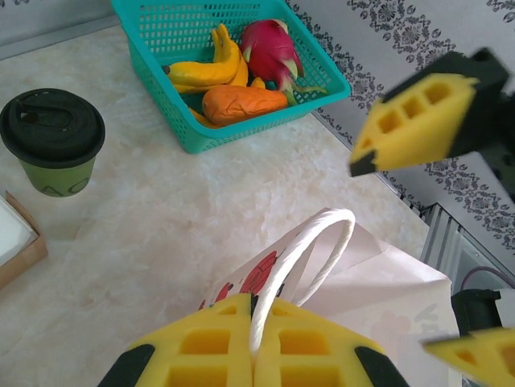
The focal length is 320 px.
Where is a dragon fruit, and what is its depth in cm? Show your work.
Location: (270, 56)
Endpoints: (252, 22), (294, 90)
Size in pixels = √((294 - 252)² + (90 - 22)²) = 80 px
Physical size ≈ 14.3 cm
Depth = focal length · physical size / size in pixels = 320 · 14.3 / 80 = 57.2 cm
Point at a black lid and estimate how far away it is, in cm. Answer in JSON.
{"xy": [51, 128], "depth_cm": 29.3}
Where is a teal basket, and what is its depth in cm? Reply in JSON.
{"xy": [166, 31], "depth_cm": 52.3}
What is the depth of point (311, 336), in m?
0.072
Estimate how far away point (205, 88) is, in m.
0.506
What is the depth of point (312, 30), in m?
0.656
